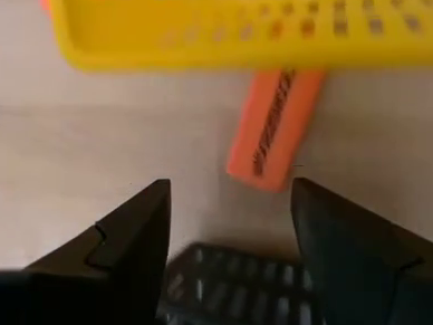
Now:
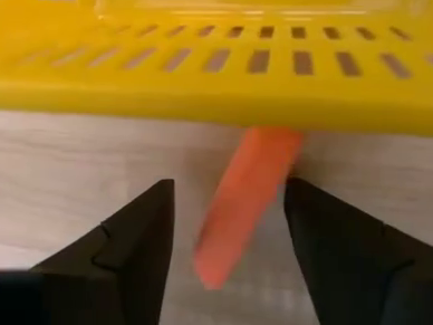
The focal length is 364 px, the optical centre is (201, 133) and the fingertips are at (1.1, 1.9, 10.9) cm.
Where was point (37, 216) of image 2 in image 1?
[141, 172]
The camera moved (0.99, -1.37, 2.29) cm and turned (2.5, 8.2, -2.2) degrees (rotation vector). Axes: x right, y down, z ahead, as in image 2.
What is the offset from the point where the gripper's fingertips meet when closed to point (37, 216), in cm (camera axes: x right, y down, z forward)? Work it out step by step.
Same point in image 1: (141, 172)
Lens distortion: small
Corrected for the turn = (141, 172) rotated by (-2.5, -8.2, 2.2) degrees = (83, 186)
Parallax in x = 83 − 37 = 46 px
Pixels from centre = 83 − 201 = -118 px
Depth = (focal length × move right − pixels from centre × move ahead) ÷ parallax = (364 × 0.99 − (-118) × 2.29) ÷ 46 = (360.36 − (-270.22)) ÷ 46 = 630.58 ÷ 46 = 13.7 cm
Right of the camera = (x − centre x) × depth ÷ focal length = (37 − 201) × 13.7 ÷ 364 = -6.2 cm
Down from the camera = (y − centre y) × depth ÷ focal length = (216 − 133) × 13.7 ÷ 364 = 3.1 cm
Offset = (right, down, depth) − fingertips = (-6.2, 3.1, 13.7) − (1.1, 1.9, 10.9) = (-7.3, 1.2, 2.8) cm
Between the fingers? no
